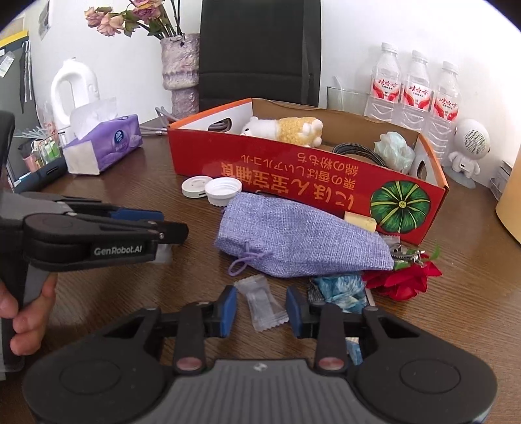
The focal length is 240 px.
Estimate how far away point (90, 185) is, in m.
0.309
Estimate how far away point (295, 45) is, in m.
0.323
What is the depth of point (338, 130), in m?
0.380
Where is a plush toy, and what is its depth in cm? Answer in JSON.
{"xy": [301, 131], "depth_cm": 32.2}
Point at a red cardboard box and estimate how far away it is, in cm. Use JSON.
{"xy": [333, 183], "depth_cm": 21.7}
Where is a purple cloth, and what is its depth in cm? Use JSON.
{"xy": [283, 237], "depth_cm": 19.1}
